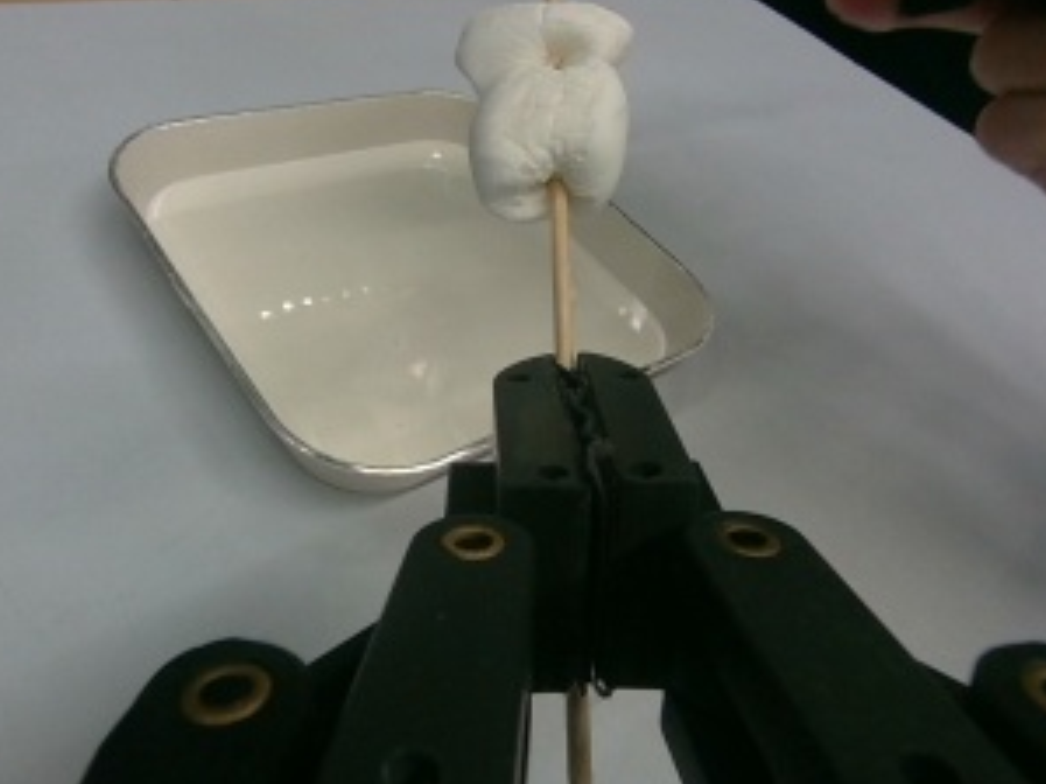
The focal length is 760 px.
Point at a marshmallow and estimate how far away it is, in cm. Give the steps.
Position in the image: (540, 50)
Edge pixels: (481, 112), (624, 112)
Apparent size = 624 - 481 = 143 px
Actual size ≈ 2.6 cm
Depth = focal length × actual size / apparent size = 760 × 2.6 / 143 = 13.8 cm
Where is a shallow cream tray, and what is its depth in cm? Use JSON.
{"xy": [365, 292], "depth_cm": 23.8}
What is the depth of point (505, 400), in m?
0.098
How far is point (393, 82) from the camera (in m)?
0.332
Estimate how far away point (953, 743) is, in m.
0.050
